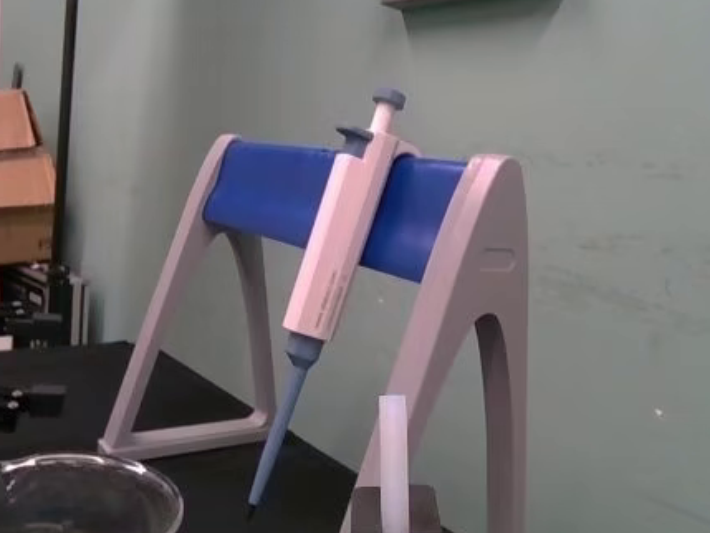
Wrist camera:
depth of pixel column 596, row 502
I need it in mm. 687 mm
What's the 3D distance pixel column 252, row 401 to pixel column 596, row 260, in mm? 675 mm
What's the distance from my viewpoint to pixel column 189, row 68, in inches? 52.4 in
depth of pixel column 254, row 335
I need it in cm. 59.3 cm
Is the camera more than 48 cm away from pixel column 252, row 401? yes
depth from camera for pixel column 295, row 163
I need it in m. 0.453 m
